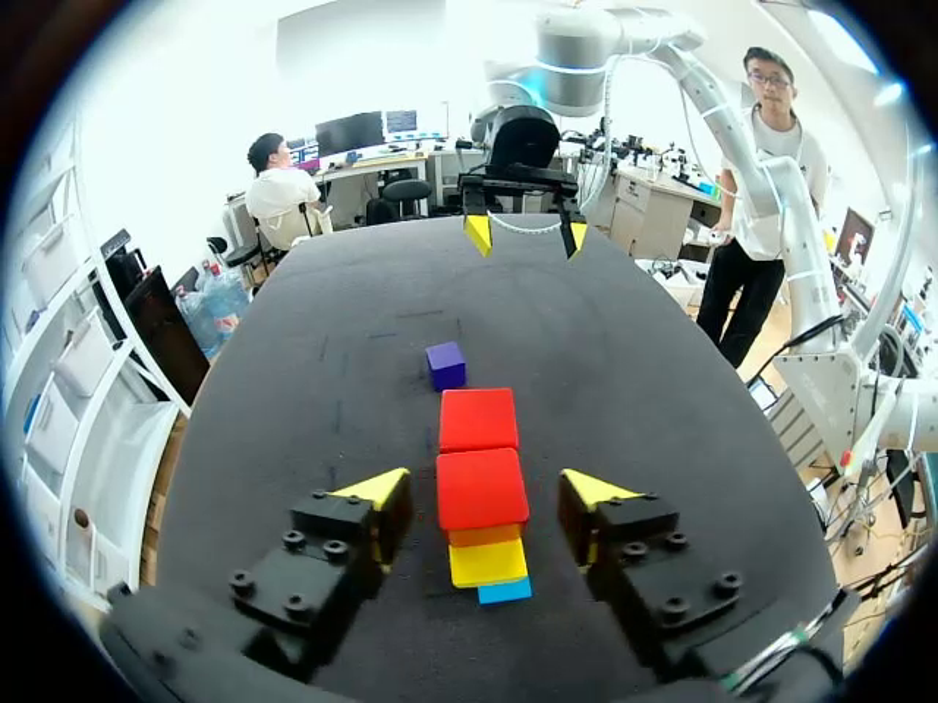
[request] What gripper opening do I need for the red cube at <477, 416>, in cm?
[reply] Probably around 3.0 centimetres.
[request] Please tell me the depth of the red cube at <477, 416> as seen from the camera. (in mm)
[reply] The red cube at <477, 416> sits about 124 millimetres away.
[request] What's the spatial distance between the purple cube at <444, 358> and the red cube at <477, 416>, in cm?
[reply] Around 15.6 centimetres, point to point.
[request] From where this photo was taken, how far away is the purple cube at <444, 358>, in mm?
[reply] Approximately 275 millimetres.
